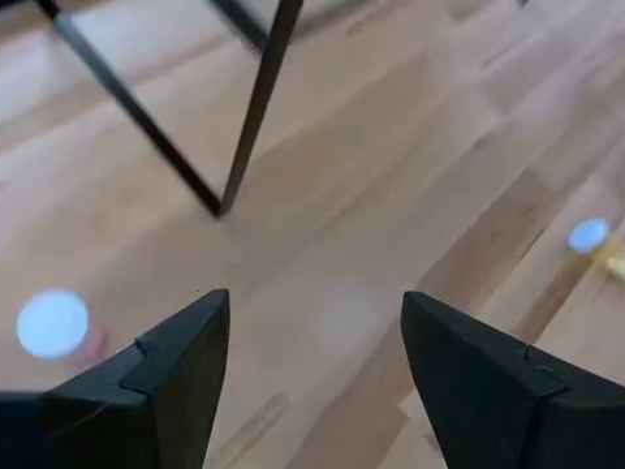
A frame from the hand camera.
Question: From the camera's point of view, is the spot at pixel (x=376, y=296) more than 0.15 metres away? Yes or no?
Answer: yes

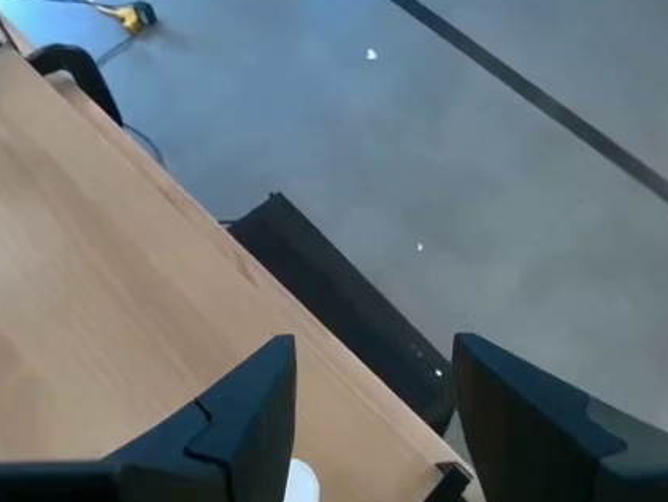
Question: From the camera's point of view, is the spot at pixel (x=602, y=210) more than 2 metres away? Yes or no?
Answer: no

